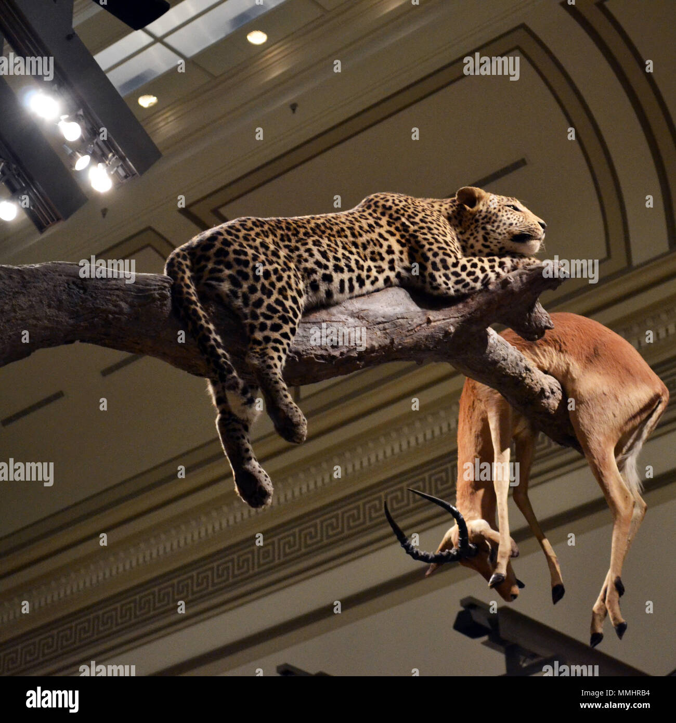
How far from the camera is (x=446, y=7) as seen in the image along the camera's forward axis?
8.39 meters

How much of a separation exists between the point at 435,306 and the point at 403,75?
5667 millimetres

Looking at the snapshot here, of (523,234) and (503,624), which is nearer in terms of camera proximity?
(523,234)

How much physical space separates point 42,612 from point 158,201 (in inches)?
176

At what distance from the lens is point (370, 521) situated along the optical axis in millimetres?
9086

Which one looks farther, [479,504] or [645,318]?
[645,318]

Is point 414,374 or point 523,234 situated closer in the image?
point 523,234

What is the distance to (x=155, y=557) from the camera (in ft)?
34.3

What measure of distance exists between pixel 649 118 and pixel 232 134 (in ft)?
11.3

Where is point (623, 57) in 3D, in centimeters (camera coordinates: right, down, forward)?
(216, -229, 806)

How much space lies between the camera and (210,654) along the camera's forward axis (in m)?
9.46

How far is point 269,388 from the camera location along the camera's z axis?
268 cm

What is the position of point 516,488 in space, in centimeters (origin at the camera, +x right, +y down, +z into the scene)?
(70, 50, 418)

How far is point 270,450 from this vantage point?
9977 mm

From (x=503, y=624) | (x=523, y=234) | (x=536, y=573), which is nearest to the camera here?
(x=523, y=234)

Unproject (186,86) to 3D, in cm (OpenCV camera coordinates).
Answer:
(-134, -243, 945)

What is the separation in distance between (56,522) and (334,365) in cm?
884

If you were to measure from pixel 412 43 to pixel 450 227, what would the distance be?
5191 mm

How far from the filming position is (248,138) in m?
9.19

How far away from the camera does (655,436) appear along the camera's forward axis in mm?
7730

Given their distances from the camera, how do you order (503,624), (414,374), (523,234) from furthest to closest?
(414,374) > (503,624) > (523,234)

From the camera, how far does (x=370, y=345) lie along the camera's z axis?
3.04 m
